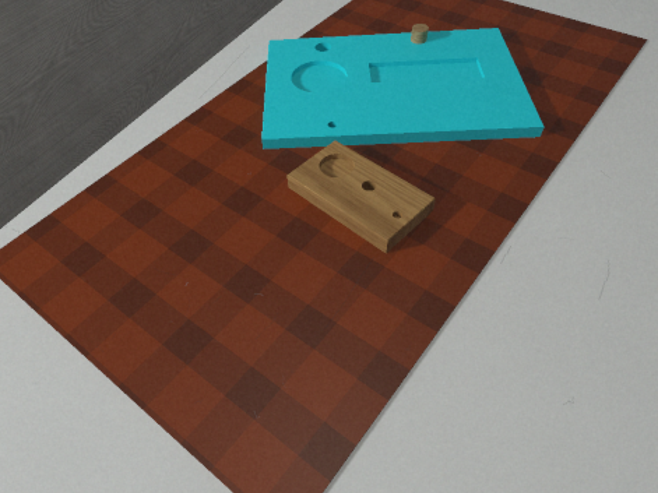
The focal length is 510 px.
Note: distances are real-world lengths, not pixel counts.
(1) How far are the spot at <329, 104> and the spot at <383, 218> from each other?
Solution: ~4 inches
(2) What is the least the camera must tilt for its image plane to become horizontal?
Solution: ~39°
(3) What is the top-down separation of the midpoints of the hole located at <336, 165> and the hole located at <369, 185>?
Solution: ~1 inch
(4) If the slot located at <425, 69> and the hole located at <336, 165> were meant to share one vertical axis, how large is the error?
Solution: ~5 inches
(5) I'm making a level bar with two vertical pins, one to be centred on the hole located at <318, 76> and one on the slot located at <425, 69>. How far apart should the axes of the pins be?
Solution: ~3 inches
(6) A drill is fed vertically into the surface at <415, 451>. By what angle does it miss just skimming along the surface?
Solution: ~90°
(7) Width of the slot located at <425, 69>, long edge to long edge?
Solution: ~1 inch
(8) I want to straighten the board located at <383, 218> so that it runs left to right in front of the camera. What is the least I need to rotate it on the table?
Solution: ~43°
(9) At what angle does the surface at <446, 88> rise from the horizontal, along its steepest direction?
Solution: ~0°
